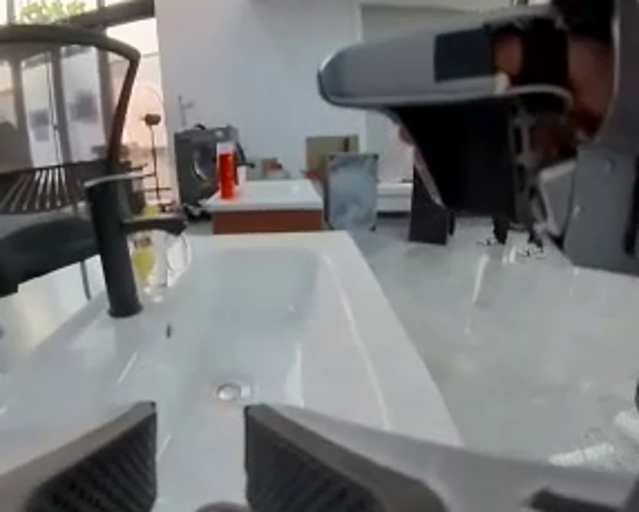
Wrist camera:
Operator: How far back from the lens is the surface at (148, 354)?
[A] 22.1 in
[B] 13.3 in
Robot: [B] 13.3 in
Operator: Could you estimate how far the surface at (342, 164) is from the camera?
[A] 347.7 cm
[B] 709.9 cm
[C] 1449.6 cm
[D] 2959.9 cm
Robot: [A] 347.7 cm
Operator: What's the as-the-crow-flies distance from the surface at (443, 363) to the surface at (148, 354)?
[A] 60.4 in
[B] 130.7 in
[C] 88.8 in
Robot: [A] 60.4 in
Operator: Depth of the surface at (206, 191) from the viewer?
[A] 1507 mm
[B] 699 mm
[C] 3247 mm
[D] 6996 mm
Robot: [C] 3247 mm
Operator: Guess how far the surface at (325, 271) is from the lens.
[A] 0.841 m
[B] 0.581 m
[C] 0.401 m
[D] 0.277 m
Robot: [B] 0.581 m
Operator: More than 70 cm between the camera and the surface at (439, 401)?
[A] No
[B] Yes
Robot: [A] No
